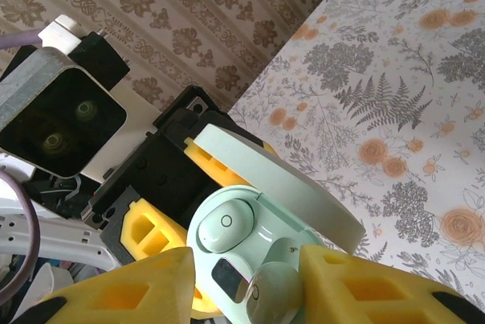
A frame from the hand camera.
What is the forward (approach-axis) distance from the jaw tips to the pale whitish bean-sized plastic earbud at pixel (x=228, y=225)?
0.017 m from the fingertips.
